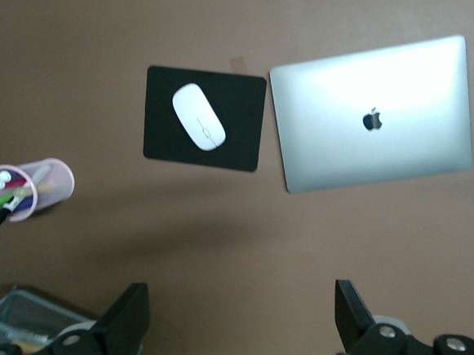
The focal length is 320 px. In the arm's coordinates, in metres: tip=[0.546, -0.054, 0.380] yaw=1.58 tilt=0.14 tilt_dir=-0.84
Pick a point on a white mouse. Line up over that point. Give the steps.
White mouse: at (192, 108)
Spot straight below the gripper: (280, 164)
Offset right in the picture ≈ -0.143 m
Offset up in the picture ≈ 0.097 m
Picture right, in the arm's axes = (cos(yaw), sin(yaw)) = (cos(1.58), sin(1.58)) = (-0.009, 1.000)
Picture up, in the arm's axes = (-sin(yaw), cos(yaw)) = (-1.000, -0.009)
Move = offset right * picture right + offset up * picture up = -0.143 * (-0.009, 1.000) + 0.097 * (-1.000, -0.009) = (-0.096, -0.144) m
Goal = tip + move = (0.546, -0.054) + (-0.096, -0.144) = (0.450, -0.198) m
Distance to move = sqrt((-0.096)^2 + (-0.144)^2) = 0.173 m
Lined up already (within 0.02 m)? 0.173 >= 0.02, so no
